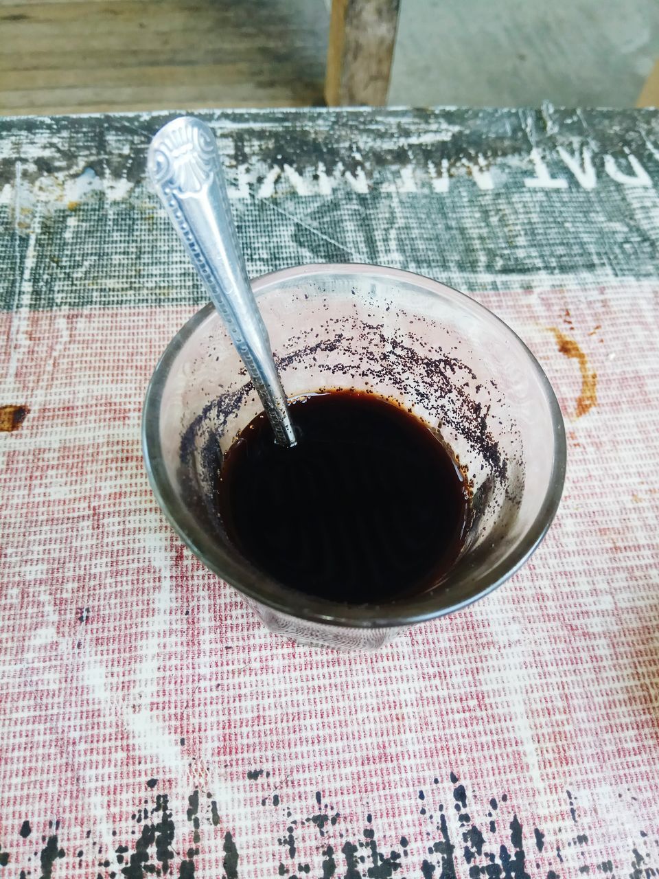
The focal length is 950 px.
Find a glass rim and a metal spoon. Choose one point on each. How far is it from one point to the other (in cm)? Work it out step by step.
Glass rim: at (272, 586), depth ≈ 17.0 cm
Metal spoon: at (215, 250), depth ≈ 17.2 cm
Offset in the image plane ≈ 6.1 cm
Depth offset = 17.2 − 17.0 = 0.2 cm
Total distance = √(offset in the image plane² + depth offset²) = √(6.1² + 0.2²) = 6.1 cm
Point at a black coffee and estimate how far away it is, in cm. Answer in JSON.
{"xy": [346, 499], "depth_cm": 21.9}
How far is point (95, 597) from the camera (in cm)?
21.9
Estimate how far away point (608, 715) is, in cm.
21.3
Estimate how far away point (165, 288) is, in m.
0.266
